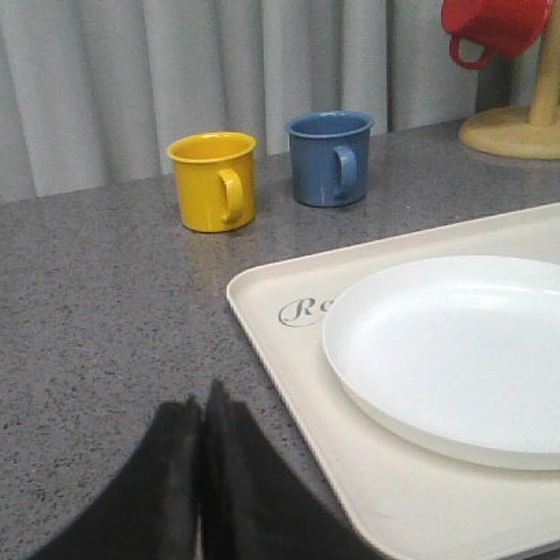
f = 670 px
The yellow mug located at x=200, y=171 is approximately 7 centimeters in width.
